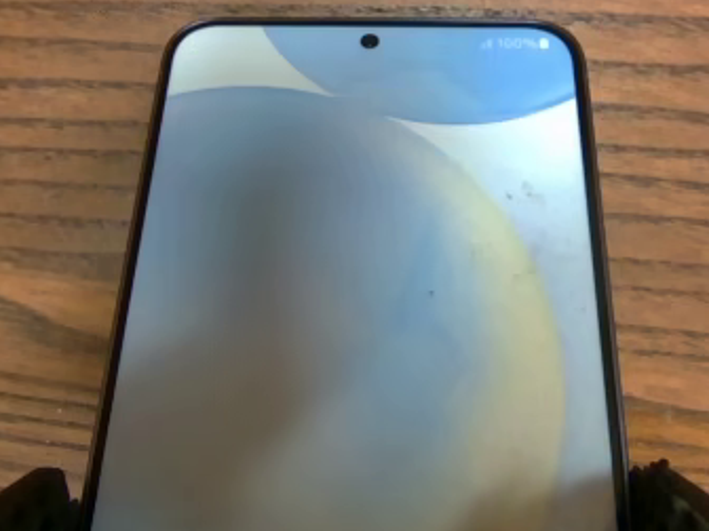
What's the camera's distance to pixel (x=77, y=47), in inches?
That's 5 inches.
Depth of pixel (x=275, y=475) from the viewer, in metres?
The depth is 0.10 metres.
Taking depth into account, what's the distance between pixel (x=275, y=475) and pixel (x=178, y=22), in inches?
It comes to 3 inches.
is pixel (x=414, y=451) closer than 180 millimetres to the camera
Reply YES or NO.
YES
